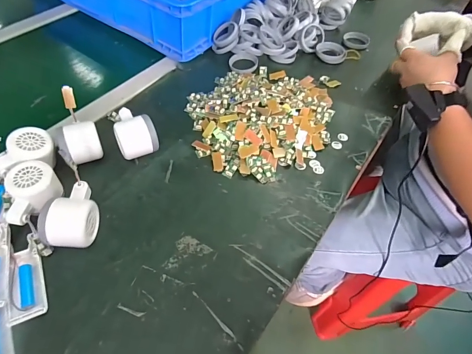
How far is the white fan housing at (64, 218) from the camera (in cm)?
38.8
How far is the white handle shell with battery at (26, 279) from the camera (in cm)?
36.3
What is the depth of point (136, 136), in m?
0.453
